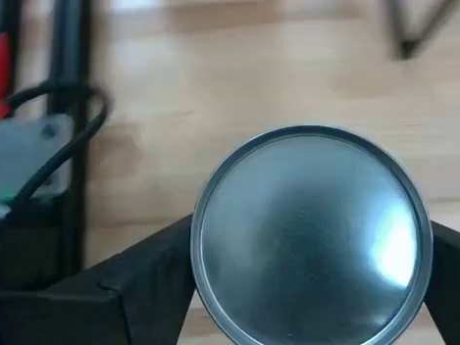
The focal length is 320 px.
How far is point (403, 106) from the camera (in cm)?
22.4
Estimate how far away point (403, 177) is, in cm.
8.7
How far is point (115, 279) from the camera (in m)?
0.06
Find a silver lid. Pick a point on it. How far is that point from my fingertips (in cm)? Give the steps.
Where the fingertips would meet: at (305, 227), depth ~ 11.0 cm
Silver lid: at (313, 232), depth ~ 8.6 cm
Ahead = object depth - fingertip depth = 8.6 - 11.0 = -2.4 cm
Right of the fingertips ~ 0.0 cm
Down from the fingertips ~ -0.3 cm
Straight-line distance = sqrt(ahead**2 + right**2 + down**2) = sqrt((-2.4)**2 + 0.0**2 + (-0.3)**2) = 2.4 cm
